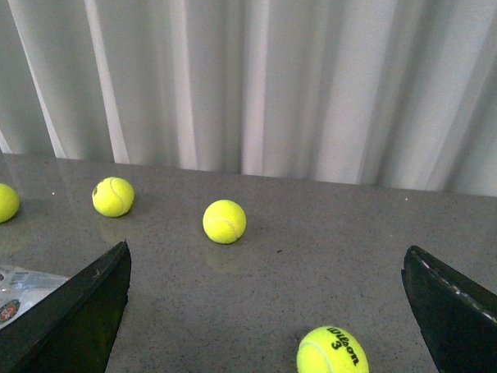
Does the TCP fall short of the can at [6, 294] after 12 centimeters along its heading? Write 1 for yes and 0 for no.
1
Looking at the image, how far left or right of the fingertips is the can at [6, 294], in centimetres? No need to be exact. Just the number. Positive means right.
-25
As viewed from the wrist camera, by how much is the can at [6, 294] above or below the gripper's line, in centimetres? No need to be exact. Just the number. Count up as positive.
-21
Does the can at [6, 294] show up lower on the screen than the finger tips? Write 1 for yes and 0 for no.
1
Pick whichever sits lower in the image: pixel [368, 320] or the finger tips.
pixel [368, 320]
